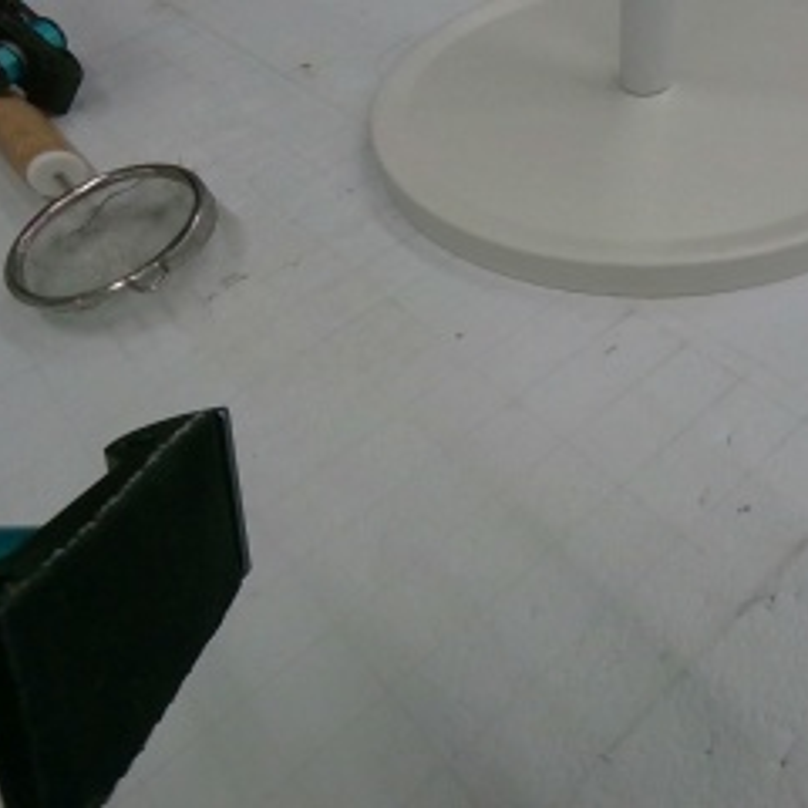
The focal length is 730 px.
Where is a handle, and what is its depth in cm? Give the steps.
Position in the image: (35, 146)
Edges: (1, 150), (41, 114)
Apparent size = sqrt((41 - 1)^2 + (150 - 114)^2) = 54 px
Real size: about 2.1 cm
Distance from the camera = focal length * real size / apparent size = 730 * 2.1 / 54 = 28.4 cm
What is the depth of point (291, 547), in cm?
17.6
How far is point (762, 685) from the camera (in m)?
0.146
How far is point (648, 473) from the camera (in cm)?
18.0
